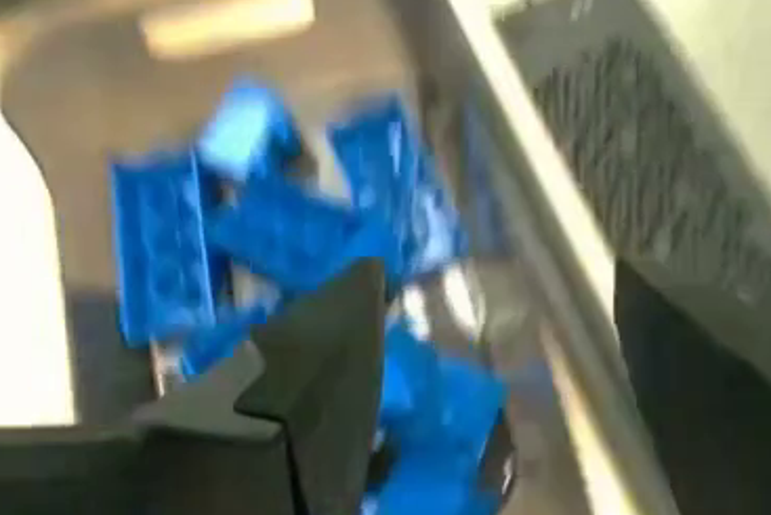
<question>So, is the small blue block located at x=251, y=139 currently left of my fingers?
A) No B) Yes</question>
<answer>B</answer>
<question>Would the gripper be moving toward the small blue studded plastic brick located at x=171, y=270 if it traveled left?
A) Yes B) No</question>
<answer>A</answer>
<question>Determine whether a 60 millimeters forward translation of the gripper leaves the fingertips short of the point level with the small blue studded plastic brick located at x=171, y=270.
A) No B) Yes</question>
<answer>B</answer>
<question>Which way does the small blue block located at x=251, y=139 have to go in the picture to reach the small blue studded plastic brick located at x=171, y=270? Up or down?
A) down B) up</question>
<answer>A</answer>
